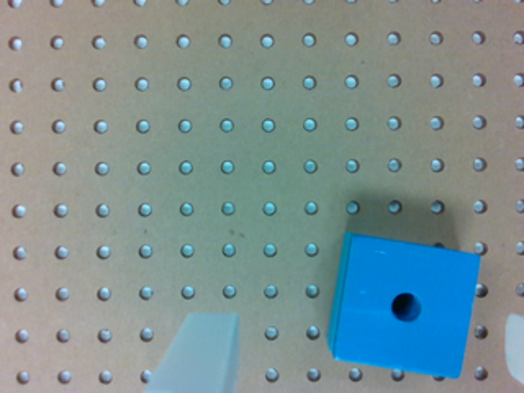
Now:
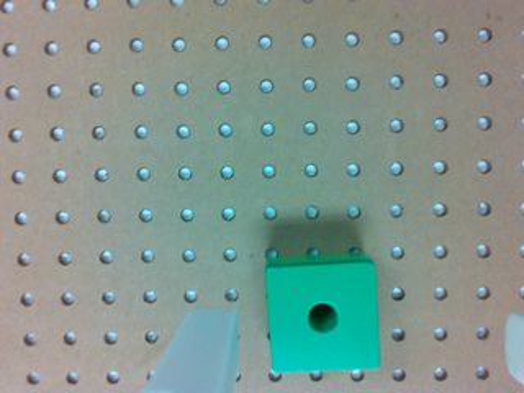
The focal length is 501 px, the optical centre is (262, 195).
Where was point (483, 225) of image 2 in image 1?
out of view
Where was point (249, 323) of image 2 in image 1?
out of view
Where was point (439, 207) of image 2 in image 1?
out of view
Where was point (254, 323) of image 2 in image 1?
out of view
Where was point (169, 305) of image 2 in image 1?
out of view
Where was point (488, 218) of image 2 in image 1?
out of view
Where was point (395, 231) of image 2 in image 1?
out of view
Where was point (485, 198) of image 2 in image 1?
out of view
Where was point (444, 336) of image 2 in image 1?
out of view
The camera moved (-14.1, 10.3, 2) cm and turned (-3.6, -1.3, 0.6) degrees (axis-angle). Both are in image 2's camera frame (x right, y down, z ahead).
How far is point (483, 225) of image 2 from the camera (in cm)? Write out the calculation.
In image 1: out of view, so can't triangulate
Estimated depth ≈ 29.8 cm
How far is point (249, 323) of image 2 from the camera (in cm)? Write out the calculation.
In image 1: out of view, so can't triangulate
Estimated depth ≈ 30.7 cm
